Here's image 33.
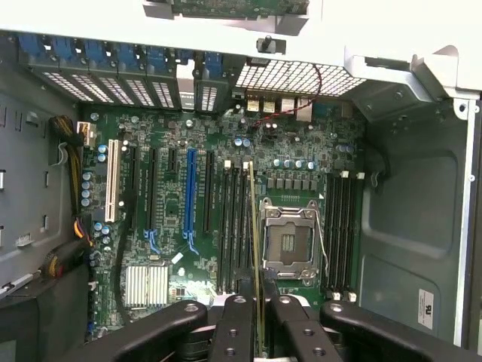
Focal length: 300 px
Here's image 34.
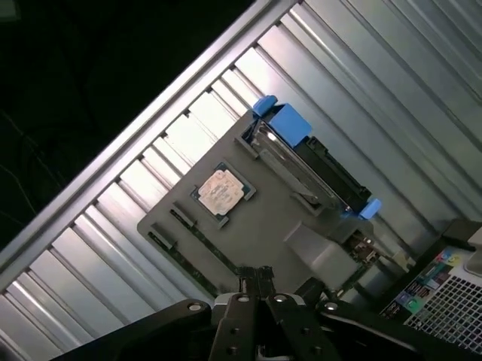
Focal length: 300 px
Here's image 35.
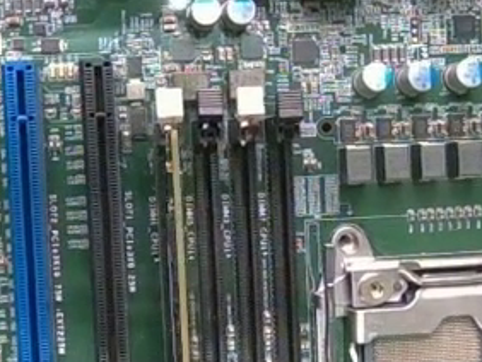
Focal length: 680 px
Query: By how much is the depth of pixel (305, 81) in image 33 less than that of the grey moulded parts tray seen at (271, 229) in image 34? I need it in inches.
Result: 3.4 in
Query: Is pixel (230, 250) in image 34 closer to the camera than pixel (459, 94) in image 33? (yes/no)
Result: No
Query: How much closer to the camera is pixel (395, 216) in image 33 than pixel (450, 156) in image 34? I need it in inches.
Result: 2.7 in
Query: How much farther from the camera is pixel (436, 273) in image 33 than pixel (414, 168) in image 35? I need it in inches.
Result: 2.0 in
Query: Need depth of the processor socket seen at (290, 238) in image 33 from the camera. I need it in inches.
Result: 13.7 in
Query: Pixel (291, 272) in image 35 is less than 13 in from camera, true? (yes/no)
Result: Yes
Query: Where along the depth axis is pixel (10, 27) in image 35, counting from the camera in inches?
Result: 7.0 in
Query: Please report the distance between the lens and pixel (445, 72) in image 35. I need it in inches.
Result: 7.8 in
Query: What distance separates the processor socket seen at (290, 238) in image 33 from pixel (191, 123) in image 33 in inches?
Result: 6.9 in
